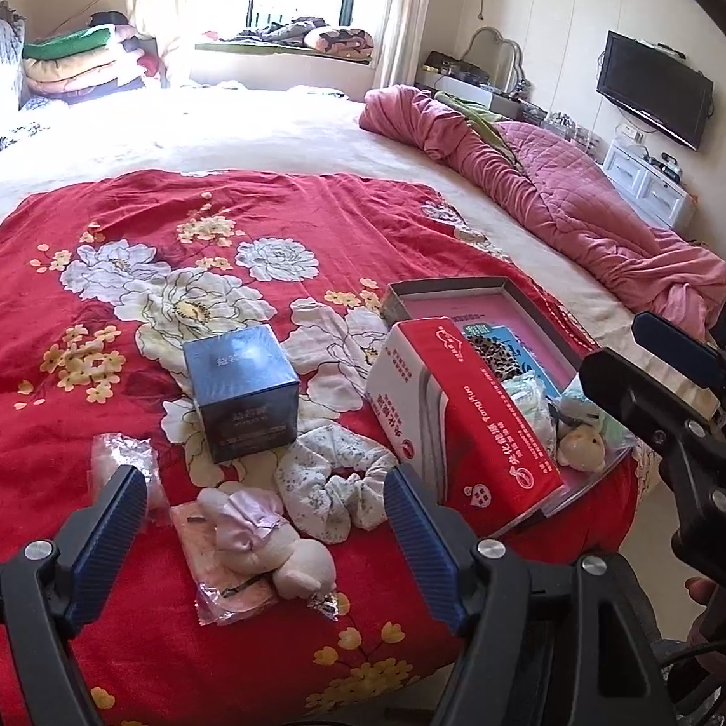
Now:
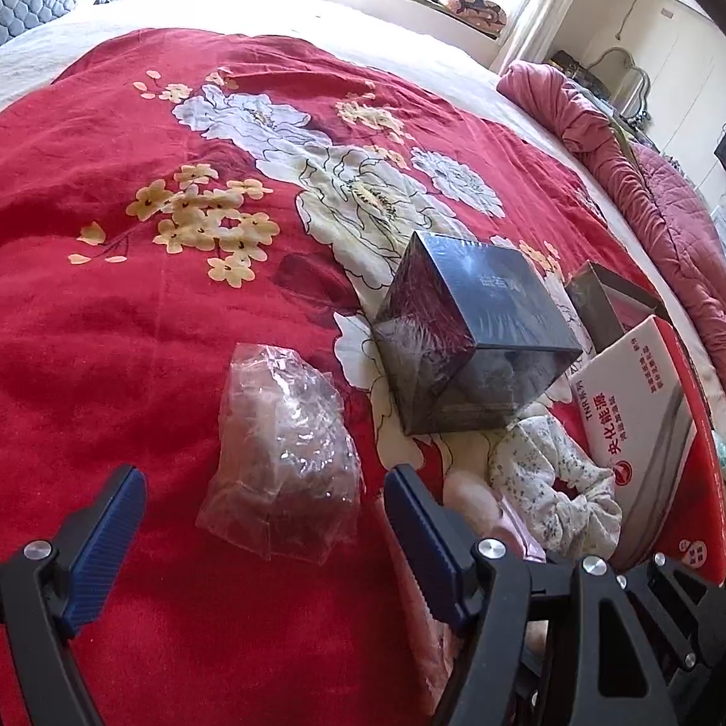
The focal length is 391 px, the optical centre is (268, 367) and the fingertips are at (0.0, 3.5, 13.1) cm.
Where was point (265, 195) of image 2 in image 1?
[116, 337]
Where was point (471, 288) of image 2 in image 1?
[208, 370]
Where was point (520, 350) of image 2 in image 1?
[237, 399]
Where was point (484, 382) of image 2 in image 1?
[235, 422]
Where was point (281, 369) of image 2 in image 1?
[112, 444]
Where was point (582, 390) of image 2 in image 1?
[370, 396]
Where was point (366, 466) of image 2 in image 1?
[171, 488]
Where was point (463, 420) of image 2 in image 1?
[250, 445]
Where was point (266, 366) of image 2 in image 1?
[105, 444]
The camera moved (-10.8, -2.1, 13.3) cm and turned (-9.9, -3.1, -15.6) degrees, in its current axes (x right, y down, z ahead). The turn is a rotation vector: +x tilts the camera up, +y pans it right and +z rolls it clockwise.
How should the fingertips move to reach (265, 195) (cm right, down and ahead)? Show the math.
In image 1: (116, 337)
Lens distortion: too large to triangulate
Depth ≈ 23.0 cm
Right of the camera ≈ -0.2 cm
Down from the camera ≈ -10.9 cm
From the fingertips = (right, down, depth) − fingertips = (-0.2, -10.9, 23.0) − (0.0, 3.5, 13.1) = (-0.2, -14.4, 9.9) cm
Would closing now pinch that exact spot? no
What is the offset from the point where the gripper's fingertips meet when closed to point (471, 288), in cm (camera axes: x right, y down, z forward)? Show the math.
In image 1: (208, 370)
Lens distortion: too large to triangulate
Depth ≈ 14.9 cm
Right of the camera ≈ 8.7 cm
Down from the camera ≈ -3.4 cm
From the fingertips = (right, down, depth) − fingertips = (8.7, -3.4, 14.9) − (0.0, 3.5, 13.1) = (8.7, -6.9, 1.8) cm
Would closing now pinch that exact spot? no
